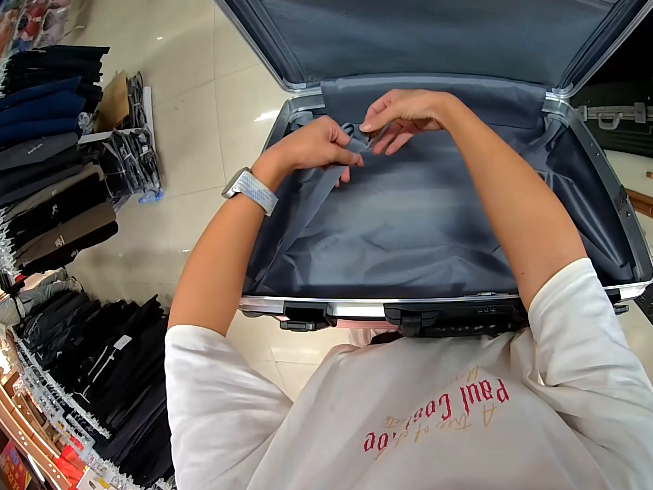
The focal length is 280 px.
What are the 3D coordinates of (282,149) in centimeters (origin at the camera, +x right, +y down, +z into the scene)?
(-5.3, -11.2, 31.8)

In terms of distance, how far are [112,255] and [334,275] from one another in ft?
7.349

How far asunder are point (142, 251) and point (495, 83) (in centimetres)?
203.3

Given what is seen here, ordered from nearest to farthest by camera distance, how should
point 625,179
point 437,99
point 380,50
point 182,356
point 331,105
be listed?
point 182,356 < point 437,99 < point 380,50 < point 331,105 < point 625,179

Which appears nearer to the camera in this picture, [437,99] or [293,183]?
[437,99]

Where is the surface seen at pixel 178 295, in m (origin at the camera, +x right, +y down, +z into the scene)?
(-0.160, 0.053, 0.271)

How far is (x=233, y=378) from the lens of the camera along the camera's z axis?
0.244 m

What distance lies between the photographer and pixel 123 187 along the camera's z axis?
1.175 metres

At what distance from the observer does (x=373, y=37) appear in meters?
0.377

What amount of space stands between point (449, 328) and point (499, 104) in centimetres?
46.2

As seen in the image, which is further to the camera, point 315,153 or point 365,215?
point 365,215

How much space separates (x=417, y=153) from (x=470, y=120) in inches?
11.15

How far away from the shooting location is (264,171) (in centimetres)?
30.8

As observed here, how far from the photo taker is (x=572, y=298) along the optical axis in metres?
0.164

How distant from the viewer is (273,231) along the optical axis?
1.591 ft

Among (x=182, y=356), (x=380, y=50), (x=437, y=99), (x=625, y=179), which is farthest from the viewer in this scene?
(x=625, y=179)

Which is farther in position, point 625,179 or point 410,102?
point 625,179

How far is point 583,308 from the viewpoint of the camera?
15.1 cm

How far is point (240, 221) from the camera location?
0.950 feet

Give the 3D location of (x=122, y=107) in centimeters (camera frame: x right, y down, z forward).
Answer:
(-105.7, -67.1, 102.5)

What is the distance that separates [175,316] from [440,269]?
15.05 inches

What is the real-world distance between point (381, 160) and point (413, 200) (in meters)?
0.129

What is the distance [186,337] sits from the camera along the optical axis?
0.248 m
